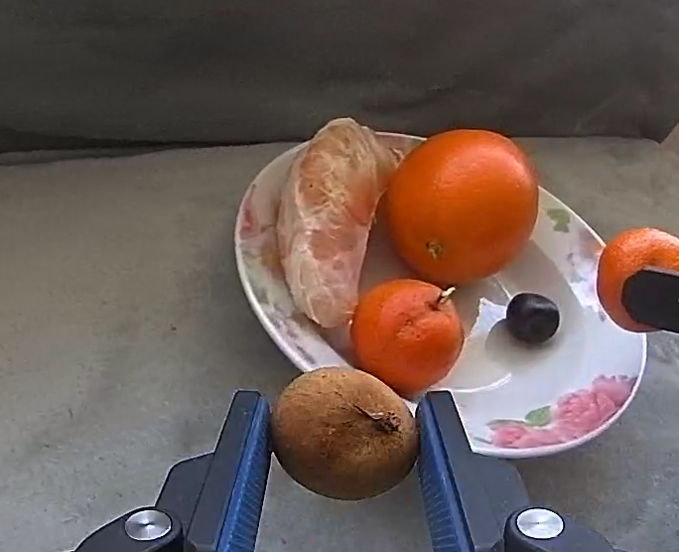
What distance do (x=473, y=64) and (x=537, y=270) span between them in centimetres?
14.0

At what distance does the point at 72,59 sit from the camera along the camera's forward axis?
9.31 inches

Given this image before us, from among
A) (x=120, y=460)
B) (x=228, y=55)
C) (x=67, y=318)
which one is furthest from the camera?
(x=228, y=55)

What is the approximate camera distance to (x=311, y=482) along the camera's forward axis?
112 mm

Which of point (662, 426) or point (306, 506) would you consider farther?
point (662, 426)

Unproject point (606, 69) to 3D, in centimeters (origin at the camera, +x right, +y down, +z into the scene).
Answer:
(19.0, -14.6, 38.8)

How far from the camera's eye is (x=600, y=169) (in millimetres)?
405

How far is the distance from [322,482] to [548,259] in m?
0.209

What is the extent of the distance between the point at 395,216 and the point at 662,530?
171 millimetres

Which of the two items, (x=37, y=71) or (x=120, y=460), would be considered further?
(x=37, y=71)

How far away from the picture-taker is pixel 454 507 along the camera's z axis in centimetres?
8.6

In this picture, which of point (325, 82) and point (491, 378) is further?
point (325, 82)

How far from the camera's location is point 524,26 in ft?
1.097

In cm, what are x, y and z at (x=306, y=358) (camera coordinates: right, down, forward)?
(-1.1, 2.6, 19.2)

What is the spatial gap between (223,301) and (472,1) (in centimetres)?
21.1

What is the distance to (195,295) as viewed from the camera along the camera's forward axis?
0.237 metres

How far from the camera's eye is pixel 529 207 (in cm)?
25.0

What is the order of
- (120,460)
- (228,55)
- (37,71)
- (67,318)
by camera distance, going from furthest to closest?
(228,55), (37,71), (67,318), (120,460)

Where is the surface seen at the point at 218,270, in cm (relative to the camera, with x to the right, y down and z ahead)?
(-5.0, -0.2, 24.9)

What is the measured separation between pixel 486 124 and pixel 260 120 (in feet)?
0.530

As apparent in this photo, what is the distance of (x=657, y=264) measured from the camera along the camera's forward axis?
0.181m

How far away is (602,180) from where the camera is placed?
393 millimetres

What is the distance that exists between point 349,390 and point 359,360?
0.099 m
